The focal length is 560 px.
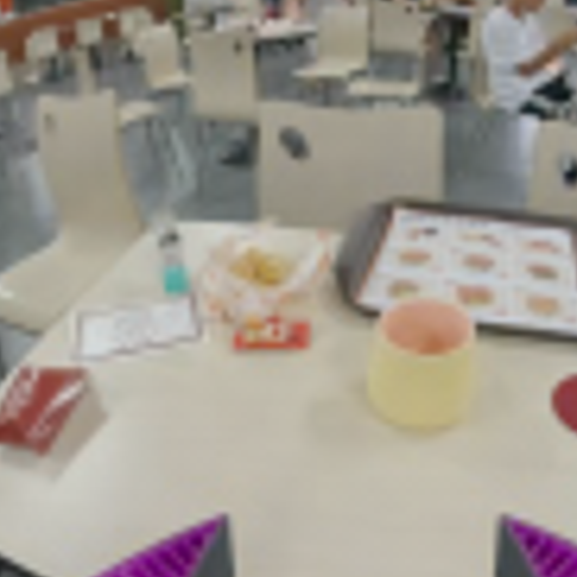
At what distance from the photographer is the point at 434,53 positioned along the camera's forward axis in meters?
4.233

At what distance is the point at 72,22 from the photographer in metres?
6.362

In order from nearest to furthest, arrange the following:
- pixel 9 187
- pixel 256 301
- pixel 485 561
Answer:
pixel 485 561 → pixel 256 301 → pixel 9 187

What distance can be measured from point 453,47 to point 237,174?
235.7cm

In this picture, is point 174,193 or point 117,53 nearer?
point 174,193

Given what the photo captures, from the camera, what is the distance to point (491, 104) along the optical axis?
97.91 inches

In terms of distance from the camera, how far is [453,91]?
4.651 meters

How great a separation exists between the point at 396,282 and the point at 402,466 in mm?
287

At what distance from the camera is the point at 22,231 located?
285.5cm

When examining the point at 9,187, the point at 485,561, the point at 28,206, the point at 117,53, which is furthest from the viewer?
the point at 117,53

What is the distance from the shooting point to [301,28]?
298.8 centimetres

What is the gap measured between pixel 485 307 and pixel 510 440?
204 millimetres

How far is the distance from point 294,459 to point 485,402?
7.58 inches

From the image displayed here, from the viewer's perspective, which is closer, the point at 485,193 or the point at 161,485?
the point at 161,485

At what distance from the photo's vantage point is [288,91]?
453.5 centimetres

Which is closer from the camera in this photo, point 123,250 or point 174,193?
point 123,250

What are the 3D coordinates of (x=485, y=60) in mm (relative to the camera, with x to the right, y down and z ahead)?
(920, -1134, 2427)

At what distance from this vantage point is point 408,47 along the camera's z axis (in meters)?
3.711

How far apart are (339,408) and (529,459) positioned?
0.186m

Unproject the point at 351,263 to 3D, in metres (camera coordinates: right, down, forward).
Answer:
(0.079, -0.033, 0.697)

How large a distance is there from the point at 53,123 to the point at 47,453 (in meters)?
1.185

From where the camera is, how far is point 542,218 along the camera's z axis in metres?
0.791

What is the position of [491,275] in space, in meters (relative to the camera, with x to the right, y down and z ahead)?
(0.258, -0.018, 0.677)
